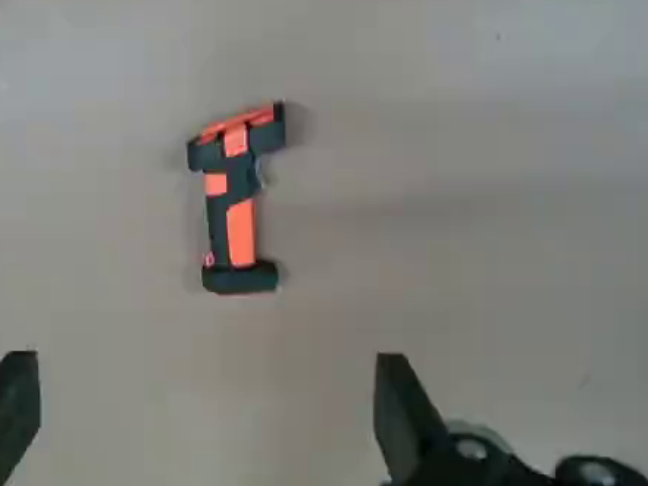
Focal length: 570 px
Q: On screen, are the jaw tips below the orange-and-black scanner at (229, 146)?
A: yes
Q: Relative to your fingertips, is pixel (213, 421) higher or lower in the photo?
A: lower
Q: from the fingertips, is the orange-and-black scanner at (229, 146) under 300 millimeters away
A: no
